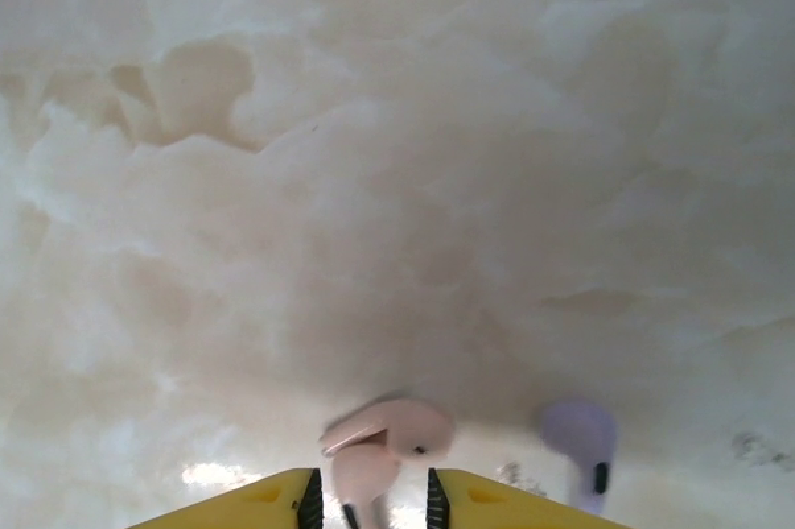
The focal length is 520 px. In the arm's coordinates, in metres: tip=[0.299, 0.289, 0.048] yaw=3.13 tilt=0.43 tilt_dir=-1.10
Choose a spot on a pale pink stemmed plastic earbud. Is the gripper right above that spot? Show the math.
Pale pink stemmed plastic earbud: pixel (412, 430)
Where the gripper would land: (405, 430)
Error right in the picture ≈ 0.001 m
Error up in the picture ≈ 0.000 m
Picture right, in the arm's axes = (cos(yaw), sin(yaw)) = (cos(3.13), sin(3.13)) = (-1.000, 0.012)
Picture up, in the arm's axes = (-sin(yaw), cos(yaw)) = (-0.012, -1.000)
Move = error right · picture right + error up · picture up = 0.001 · (-1.000, 0.012) + 0.000 · (-0.012, -1.000) = (-0.001, 0.000) m
New position = tip + move = (0.299, 0.289) + (-0.001, 0.000) = (0.298, 0.289) m
Length of the move = √((-0.001)² + 0.000²) = 0.001 m
Lined up (within 0.02 m)? 0.001 < 0.02, so yes
